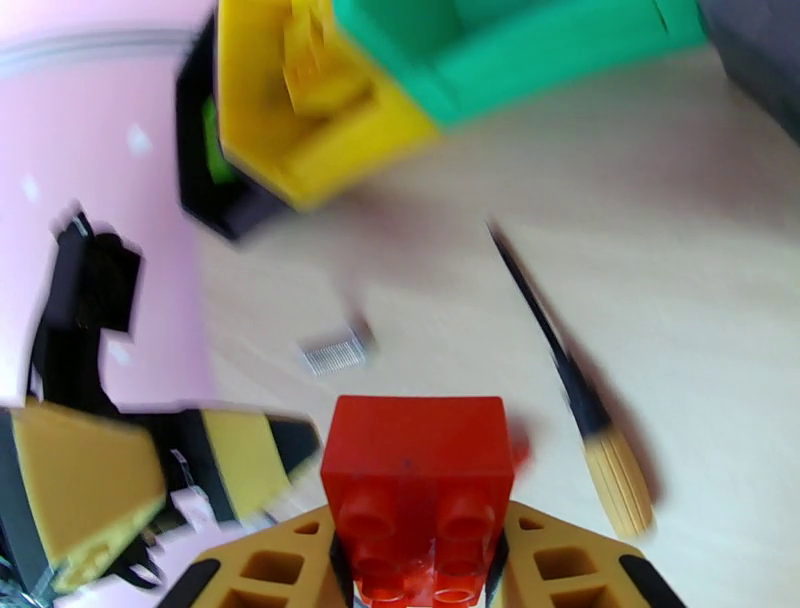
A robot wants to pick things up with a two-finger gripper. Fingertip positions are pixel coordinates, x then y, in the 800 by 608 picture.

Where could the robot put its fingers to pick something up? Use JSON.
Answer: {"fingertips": [[339, 321], [355, 377]]}

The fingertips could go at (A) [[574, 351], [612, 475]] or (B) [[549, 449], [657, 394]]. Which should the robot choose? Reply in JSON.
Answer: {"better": "B", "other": "too_narrow"}

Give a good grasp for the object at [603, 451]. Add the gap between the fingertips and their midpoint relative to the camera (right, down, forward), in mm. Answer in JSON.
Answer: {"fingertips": [[557, 408], [618, 380]], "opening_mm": 35, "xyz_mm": [77, 36, 173]}

